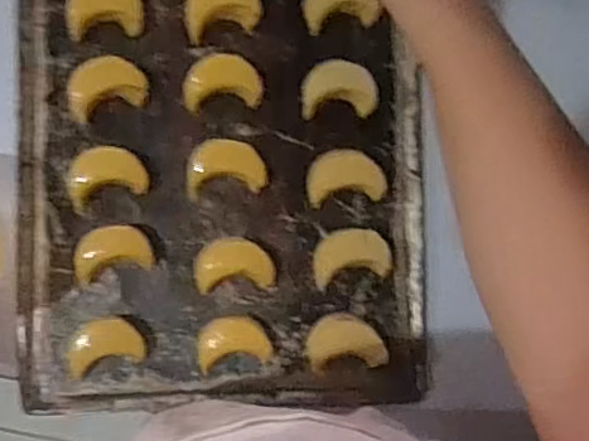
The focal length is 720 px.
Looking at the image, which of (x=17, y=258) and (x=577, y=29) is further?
(x=577, y=29)

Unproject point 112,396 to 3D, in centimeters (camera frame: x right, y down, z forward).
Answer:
(-14.8, 14.4, 58.6)

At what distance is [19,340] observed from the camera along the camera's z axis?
574mm

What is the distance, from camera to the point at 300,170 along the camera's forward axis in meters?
0.61

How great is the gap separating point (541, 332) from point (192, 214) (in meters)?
0.33

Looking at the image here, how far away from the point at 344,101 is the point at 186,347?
24.7cm

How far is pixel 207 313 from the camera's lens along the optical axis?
0.60 m

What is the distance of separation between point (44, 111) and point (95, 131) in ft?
0.14

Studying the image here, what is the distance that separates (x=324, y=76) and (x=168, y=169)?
153 millimetres

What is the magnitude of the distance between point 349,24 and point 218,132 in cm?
14.6

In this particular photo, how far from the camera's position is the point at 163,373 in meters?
0.59

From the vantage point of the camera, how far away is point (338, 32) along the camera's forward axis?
62.3cm

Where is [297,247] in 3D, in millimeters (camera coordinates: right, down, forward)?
(2, 23, 616)

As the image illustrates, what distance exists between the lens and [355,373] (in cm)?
60.9

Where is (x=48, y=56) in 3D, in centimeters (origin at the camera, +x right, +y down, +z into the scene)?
(-20.3, -13.6, 59.6)

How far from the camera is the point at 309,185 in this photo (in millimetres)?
607

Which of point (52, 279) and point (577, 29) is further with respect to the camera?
point (577, 29)

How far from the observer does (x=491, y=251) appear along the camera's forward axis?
0.39 m

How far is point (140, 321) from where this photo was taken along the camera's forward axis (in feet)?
1.93

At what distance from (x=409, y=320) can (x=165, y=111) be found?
0.27 metres
